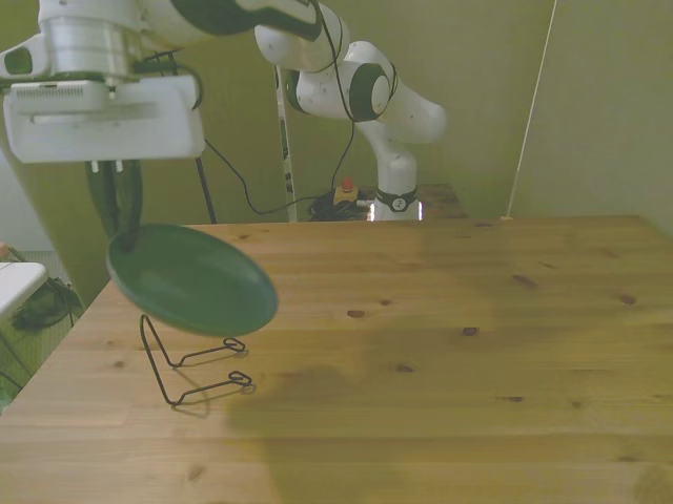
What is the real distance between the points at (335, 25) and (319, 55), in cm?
5.6
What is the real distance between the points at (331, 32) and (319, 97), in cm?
13.2
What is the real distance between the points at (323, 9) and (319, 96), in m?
0.15
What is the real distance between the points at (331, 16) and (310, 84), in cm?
13.4
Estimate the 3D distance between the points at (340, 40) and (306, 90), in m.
0.12
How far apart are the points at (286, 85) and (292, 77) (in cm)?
3.1
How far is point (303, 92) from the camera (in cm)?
79.3
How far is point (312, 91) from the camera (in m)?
0.78
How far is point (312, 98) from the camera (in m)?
0.79
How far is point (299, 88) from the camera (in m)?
0.80
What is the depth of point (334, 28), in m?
0.67
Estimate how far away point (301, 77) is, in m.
0.78
